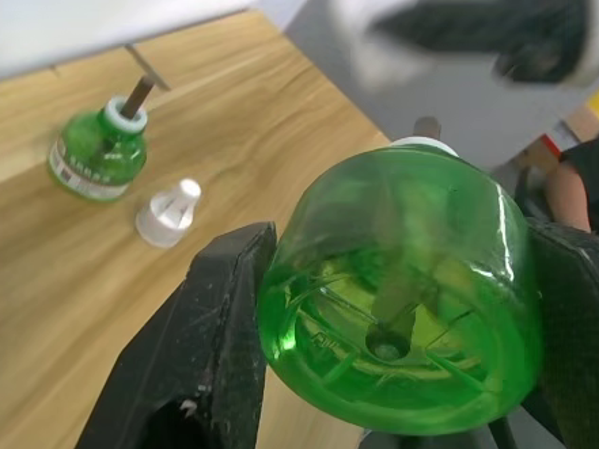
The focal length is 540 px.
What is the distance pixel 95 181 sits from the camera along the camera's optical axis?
0.30 meters

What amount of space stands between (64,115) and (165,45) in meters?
0.14

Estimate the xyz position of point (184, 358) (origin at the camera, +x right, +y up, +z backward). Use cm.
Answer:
(-1.3, -1.5, -6.5)

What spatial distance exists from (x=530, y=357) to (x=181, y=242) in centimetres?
26.5

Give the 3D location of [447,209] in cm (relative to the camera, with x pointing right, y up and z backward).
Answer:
(2.3, 0.2, -8.3)

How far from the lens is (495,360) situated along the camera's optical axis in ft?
0.26

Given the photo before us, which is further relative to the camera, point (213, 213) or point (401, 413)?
point (213, 213)

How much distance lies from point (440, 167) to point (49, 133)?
0.28m

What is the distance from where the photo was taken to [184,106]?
0.40m

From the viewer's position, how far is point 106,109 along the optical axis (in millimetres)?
290

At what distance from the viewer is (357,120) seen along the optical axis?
56.2cm

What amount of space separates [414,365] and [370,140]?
0.48 metres

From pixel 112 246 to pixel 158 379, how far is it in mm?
247

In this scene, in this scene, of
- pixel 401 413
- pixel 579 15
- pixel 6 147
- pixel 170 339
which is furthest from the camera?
pixel 6 147

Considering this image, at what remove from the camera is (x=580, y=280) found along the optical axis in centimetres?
7.0

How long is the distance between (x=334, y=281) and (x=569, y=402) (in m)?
0.04

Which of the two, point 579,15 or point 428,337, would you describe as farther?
point 579,15

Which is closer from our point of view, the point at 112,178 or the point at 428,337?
the point at 428,337

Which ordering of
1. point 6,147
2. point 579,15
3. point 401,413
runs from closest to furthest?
1. point 401,413
2. point 579,15
3. point 6,147

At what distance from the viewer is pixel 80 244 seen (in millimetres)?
286

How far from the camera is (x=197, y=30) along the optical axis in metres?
0.48

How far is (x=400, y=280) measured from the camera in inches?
3.04

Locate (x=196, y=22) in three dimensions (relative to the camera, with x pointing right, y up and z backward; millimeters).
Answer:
(-93, 183, -487)
